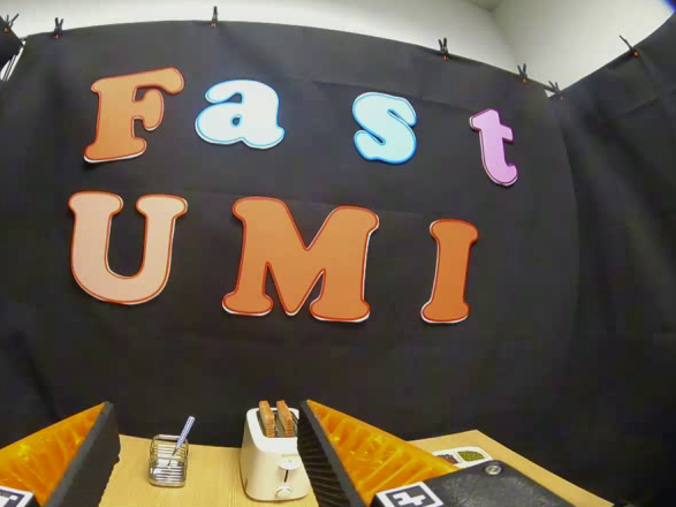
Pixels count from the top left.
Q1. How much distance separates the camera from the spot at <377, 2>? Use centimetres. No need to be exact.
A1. Estimated at 121 centimetres.

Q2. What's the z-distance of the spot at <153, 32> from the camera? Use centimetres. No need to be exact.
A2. Looks like 88 centimetres.

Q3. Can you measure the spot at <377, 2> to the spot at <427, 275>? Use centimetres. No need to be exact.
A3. The distance is about 122 centimetres.

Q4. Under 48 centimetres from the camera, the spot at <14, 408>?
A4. nope

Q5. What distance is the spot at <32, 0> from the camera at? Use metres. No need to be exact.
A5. I'd say 0.84 metres.

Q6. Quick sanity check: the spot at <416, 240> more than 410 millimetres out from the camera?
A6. yep

